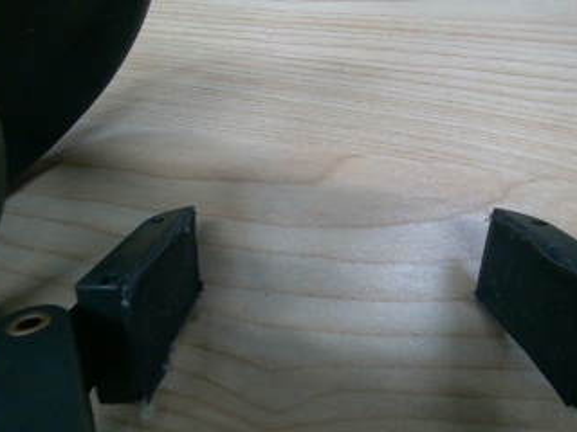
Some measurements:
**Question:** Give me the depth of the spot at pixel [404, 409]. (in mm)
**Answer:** Roughly 91 millimetres.

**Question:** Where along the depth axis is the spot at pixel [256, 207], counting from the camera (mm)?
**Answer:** Roughly 118 millimetres.

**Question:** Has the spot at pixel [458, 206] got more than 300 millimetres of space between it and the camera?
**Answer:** No.

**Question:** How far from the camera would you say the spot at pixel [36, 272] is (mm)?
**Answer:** Roughly 110 millimetres.

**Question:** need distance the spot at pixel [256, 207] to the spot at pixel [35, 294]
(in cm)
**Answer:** Roughly 6.4 centimetres.

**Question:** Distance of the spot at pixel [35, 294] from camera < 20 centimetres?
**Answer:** Yes.

